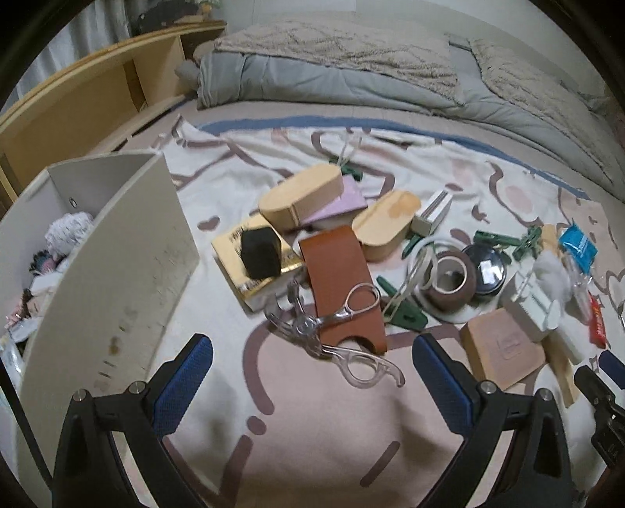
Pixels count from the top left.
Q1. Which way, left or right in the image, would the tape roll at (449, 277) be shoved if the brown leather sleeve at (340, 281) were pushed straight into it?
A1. right

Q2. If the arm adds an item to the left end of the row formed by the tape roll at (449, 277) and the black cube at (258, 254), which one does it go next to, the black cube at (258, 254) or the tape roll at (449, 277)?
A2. the black cube

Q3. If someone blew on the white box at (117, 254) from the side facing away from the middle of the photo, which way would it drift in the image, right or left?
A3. right

